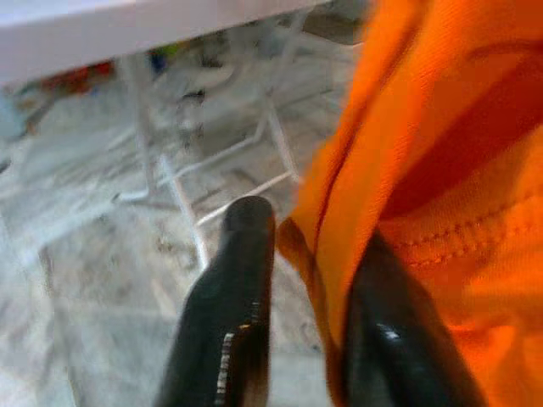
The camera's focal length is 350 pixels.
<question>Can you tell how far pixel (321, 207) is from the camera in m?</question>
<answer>0.079 meters</answer>
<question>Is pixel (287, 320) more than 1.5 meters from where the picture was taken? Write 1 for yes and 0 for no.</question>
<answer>0</answer>
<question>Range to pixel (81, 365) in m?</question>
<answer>0.801 meters</answer>
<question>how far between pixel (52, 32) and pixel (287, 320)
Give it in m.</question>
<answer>0.739 meters</answer>
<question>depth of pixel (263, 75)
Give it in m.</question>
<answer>0.893 meters</answer>
